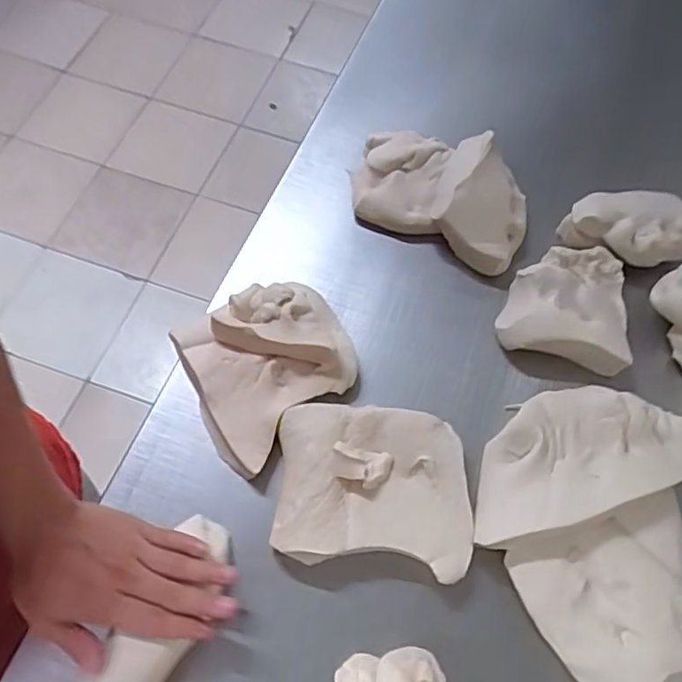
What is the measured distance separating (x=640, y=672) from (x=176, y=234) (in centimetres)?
152.3

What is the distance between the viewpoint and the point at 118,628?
43.7 centimetres

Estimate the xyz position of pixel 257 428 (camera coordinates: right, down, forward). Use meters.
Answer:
(-0.072, 0.076, 0.523)

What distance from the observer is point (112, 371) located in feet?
4.83

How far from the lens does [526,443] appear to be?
0.50 m

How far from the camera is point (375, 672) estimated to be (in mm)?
432

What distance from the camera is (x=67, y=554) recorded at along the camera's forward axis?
1.502 feet

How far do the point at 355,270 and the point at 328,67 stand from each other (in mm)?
1611

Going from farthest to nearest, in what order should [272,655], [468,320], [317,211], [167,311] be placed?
[167,311] > [317,211] > [468,320] > [272,655]

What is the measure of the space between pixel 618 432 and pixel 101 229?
62.56 inches

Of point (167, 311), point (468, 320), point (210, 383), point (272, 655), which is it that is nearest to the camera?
point (272, 655)

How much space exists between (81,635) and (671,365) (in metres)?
0.55

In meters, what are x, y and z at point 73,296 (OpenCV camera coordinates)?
(-0.720, -0.120, 1.649)

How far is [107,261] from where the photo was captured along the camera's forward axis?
163.6 centimetres

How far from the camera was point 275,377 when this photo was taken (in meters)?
0.55

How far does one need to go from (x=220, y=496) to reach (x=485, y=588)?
23.2 centimetres

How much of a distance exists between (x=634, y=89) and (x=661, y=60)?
0.07 m

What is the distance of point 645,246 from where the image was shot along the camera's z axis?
0.58 m

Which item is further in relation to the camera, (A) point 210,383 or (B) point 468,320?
(B) point 468,320

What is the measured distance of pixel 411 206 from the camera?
622 mm

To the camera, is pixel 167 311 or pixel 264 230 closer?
pixel 264 230

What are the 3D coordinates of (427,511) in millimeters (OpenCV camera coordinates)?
(71, 139, 487)
